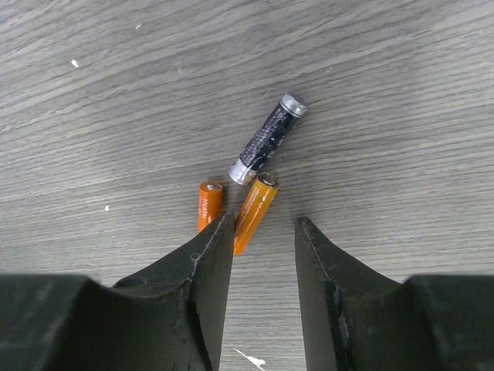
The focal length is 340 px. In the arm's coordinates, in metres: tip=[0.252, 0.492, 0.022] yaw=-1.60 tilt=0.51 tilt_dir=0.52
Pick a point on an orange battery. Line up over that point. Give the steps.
Orange battery: at (265, 187)
Where the gripper would land: (264, 222)
Error right in the image ~ 0.001 m
Error up in the image ~ 0.019 m
Image right, in the arm's axes = (cos(yaw), sin(yaw)) = (cos(-1.60), sin(-1.60)) = (-0.029, -1.000)
Image up, in the arm's axes = (-sin(yaw), cos(yaw)) = (1.000, -0.029)
Move = error right * image right + error up * image up = 0.001 * (-0.029, -1.000) + 0.019 * (1.000, -0.029) = (0.019, -0.002) m
New position = tip + move = (0.252, 0.492) + (0.019, -0.002) = (0.271, 0.490) m
Distance to move = sqrt(0.019**2 + (-0.002)**2) = 0.019 m
Lined up already (within 0.02 m)? 0.019 < 0.02, so yes
